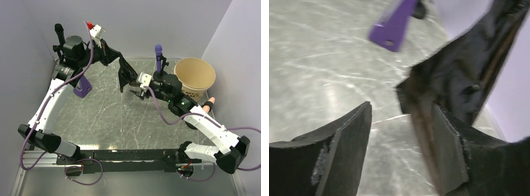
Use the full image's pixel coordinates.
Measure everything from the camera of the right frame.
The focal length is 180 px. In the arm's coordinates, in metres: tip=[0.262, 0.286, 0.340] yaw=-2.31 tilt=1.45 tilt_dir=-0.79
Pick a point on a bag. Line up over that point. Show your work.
Bag: at (473, 61)
Where the gripper would land: (344, 163)
Offset right in the image ~ 0.054 m
Offset up in the image ~ 0.040 m
Image right, in the arm's axes = (cos(yaw), sin(yaw)) = (cos(-2.31), sin(-2.31)) = (-0.674, -0.739)
Image up, in the arm's axes = (-sin(yaw), cos(yaw)) = (0.739, -0.674)
Move = offset right * image right + offset up * image up = 0.054 * (-0.674, -0.739) + 0.040 * (0.739, -0.674) = (-0.007, -0.067) m
Target = tip + move = (0.262, 0.286) + (-0.007, -0.067) = (0.255, 0.219) m
Length of the move = sqrt((-0.007)**2 + (-0.067)**2) = 0.067 m
Lined up before the move (within 0.02 m)? 0.067 >= 0.02, so no
